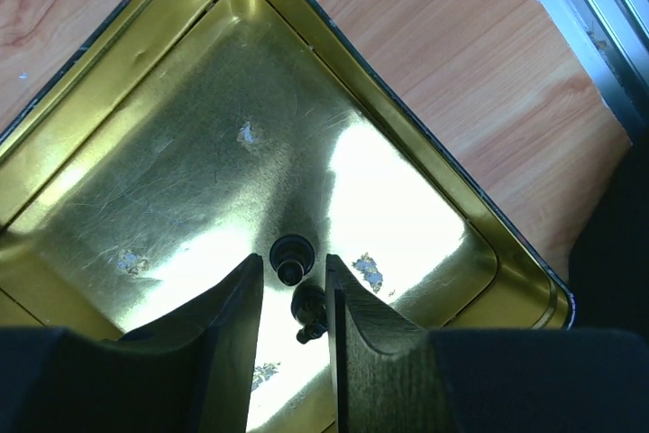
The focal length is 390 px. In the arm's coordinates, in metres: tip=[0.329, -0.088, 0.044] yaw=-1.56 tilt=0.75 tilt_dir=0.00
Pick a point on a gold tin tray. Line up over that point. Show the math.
Gold tin tray: pixel (221, 135)
Going straight down, the gripper lands at: (293, 263)
Error right in the picture ≈ -0.031 m
Error up in the picture ≈ 0.050 m
Picture right, in the arm's axes = (cos(yaw), sin(yaw)) = (cos(-1.56), sin(-1.56)) = (0.011, -1.000)
Picture up, in the arm's axes = (-sin(yaw), cos(yaw)) = (1.000, 0.011)
Move = error right × picture right + error up × picture up = -0.031 × (0.011, -1.000) + 0.050 × (1.000, 0.011) = (0.050, 0.032) m
Goal = tip + move = (0.329, -0.088) + (0.050, 0.032) = (0.379, -0.056) m
Length of the move = √(0.050² + 0.032²) = 0.059 m
Lined up already (within 0.02 m)? 0.059 ≥ 0.02, so no
